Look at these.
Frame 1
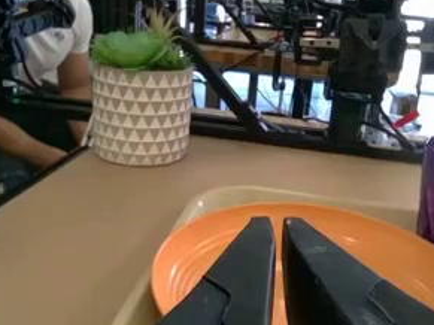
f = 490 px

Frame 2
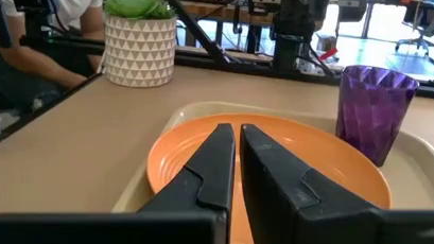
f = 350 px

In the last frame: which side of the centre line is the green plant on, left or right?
Left
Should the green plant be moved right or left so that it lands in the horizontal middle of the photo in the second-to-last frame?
Right
